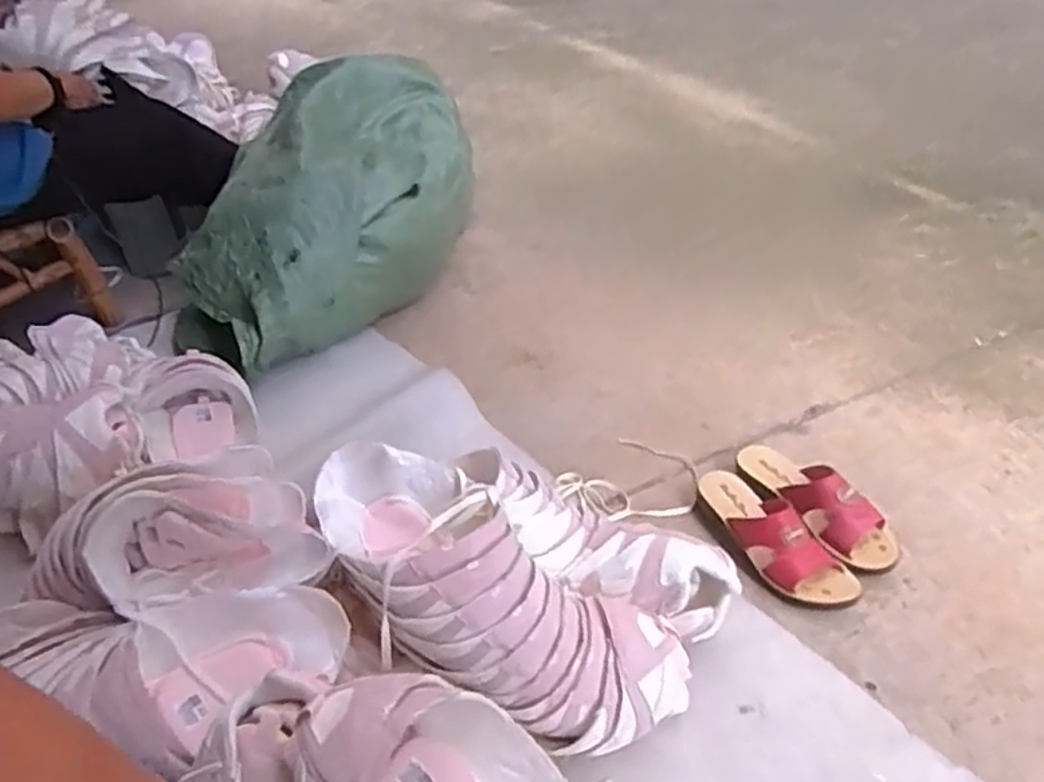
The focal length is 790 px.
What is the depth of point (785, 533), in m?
0.936
